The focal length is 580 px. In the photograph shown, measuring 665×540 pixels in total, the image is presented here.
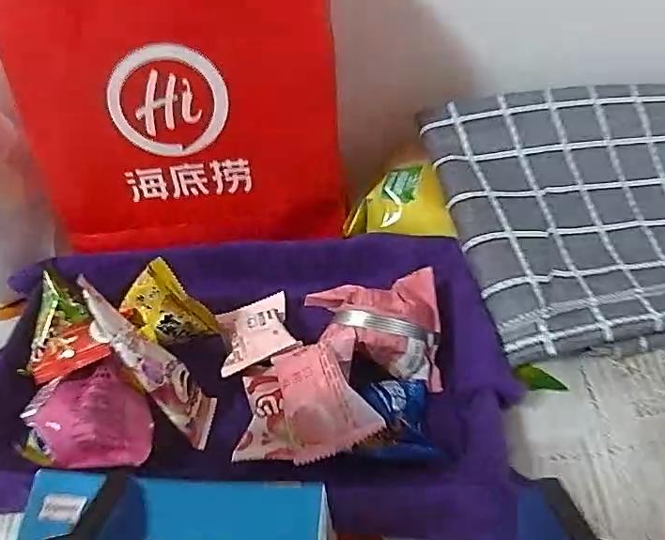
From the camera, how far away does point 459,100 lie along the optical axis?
495 mm

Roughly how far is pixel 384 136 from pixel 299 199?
0.436ft

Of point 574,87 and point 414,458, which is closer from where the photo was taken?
point 414,458

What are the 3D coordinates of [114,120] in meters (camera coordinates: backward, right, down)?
(-0.376, -0.151, -0.107)

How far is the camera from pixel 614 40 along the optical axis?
0.455 meters

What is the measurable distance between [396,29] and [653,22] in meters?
0.241

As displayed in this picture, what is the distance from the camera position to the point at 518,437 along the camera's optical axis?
32.7cm

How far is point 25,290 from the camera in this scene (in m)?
0.429

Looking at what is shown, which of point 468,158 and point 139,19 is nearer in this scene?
point 139,19

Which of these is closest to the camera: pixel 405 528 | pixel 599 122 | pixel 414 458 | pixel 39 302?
pixel 405 528

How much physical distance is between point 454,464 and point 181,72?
29.2cm

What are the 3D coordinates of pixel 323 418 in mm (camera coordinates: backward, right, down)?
(-311, -5, 81)

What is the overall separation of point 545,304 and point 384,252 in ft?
0.407

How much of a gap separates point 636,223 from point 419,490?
0.936 ft

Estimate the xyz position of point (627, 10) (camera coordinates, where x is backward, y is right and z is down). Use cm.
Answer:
(-43.8, 26.3, -24.1)

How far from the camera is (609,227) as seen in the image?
41.2cm

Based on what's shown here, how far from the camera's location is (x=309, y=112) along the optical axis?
1.252ft

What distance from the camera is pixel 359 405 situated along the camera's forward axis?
0.312m

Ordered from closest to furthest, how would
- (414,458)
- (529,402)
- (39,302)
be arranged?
(414,458)
(529,402)
(39,302)

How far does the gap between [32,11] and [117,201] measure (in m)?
0.162

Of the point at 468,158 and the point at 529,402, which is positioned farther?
the point at 468,158

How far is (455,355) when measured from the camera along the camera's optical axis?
35.6 centimetres

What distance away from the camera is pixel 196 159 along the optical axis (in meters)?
0.399
